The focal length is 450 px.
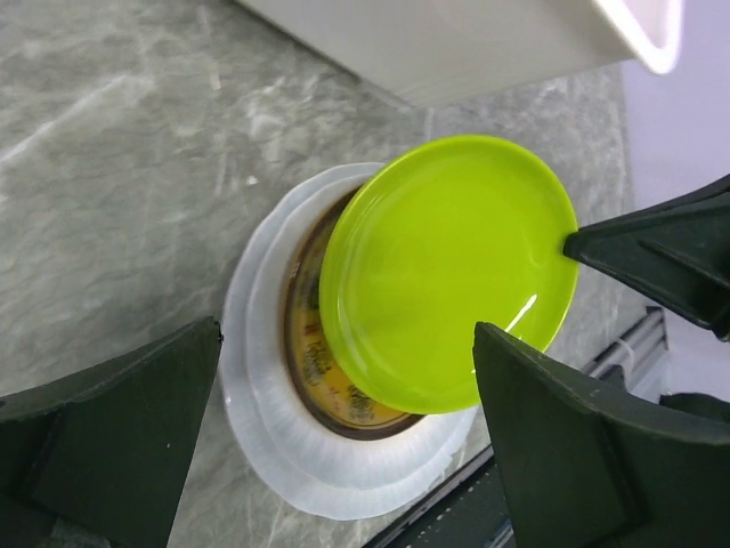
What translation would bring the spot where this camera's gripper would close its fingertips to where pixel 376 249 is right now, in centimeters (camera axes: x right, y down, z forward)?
(1.2, -3.1, 6.7)

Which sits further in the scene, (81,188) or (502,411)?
(81,188)

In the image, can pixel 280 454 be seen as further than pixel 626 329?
No

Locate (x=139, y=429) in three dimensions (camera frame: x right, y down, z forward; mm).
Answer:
(-49, 33, 97)

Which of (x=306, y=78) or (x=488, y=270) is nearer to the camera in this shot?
(x=488, y=270)

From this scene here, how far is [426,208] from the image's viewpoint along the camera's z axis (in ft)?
0.726

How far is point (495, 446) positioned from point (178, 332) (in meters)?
0.095

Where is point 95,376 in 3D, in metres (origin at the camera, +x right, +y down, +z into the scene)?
(-0.056, 0.021, 0.093)

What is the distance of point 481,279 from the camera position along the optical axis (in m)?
0.246

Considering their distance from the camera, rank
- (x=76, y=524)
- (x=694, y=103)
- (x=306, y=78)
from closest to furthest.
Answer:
(x=76, y=524) → (x=306, y=78) → (x=694, y=103)

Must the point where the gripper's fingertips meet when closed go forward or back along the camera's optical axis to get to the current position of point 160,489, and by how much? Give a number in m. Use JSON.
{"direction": "back", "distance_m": 0.043}

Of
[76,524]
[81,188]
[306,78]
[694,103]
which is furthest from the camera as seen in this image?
[694,103]

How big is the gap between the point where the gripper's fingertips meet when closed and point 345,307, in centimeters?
6.5

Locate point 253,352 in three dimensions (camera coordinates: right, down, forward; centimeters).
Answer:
(-5.1, 3.5, 20.8)

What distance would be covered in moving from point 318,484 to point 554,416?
0.177 meters

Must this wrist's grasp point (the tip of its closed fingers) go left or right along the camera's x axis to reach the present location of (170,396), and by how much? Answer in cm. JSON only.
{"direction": "left", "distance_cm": 4.3}

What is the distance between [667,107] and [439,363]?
1.978 feet

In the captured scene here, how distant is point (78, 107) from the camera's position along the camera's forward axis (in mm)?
203

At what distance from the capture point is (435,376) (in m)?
0.246

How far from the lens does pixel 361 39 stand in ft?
0.789

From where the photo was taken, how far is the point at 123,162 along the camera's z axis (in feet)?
0.705

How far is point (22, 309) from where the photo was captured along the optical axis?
18.9 centimetres

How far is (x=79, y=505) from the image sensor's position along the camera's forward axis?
77 mm

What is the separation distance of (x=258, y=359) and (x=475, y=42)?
0.615 feet

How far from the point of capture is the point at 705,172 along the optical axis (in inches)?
23.80

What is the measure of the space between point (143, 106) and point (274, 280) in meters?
0.110

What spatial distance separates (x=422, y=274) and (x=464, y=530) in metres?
0.264
